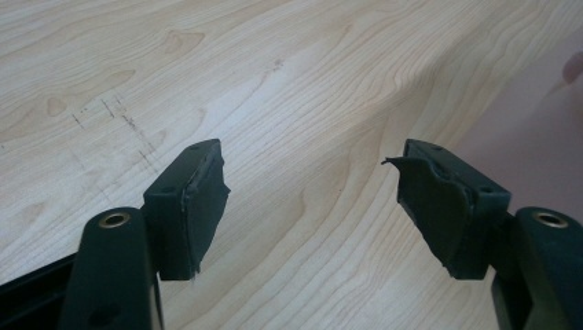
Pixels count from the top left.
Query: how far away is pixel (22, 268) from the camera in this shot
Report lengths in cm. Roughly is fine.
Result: 16 cm
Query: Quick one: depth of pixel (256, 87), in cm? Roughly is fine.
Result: 25 cm
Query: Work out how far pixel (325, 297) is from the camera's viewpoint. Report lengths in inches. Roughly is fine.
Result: 8 in
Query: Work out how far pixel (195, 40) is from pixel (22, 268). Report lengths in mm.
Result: 196 mm
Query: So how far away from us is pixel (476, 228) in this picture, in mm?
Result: 73 mm
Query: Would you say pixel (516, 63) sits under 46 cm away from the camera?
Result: Yes
